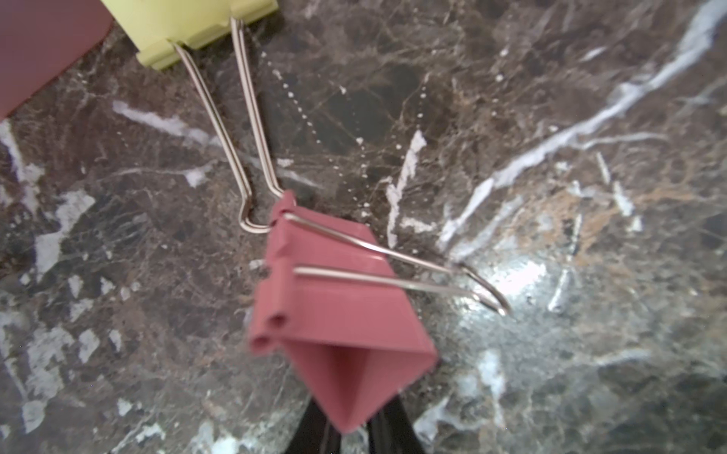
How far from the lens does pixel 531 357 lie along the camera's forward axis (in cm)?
8.7

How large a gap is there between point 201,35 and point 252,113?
0.093ft

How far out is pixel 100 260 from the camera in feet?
0.35

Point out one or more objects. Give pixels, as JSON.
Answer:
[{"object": "pink clip", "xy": [334, 310]}]

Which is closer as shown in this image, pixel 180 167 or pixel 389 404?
pixel 389 404

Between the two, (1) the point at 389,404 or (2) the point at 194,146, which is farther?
(2) the point at 194,146

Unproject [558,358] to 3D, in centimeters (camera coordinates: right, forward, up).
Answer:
(6.8, 8.5, -4.2)

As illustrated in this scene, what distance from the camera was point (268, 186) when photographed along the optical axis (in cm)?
9.2

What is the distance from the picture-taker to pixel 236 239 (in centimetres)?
9.7

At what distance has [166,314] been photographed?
0.10m

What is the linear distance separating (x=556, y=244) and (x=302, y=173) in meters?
0.09

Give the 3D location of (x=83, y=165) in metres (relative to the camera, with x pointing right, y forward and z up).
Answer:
(-0.110, 0.102, 0.023)

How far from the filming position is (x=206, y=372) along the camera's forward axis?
10.6cm

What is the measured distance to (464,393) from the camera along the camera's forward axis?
0.300 feet

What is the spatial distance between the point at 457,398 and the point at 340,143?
95mm

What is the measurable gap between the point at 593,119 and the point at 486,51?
0.122ft

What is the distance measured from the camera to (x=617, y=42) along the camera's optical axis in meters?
0.07
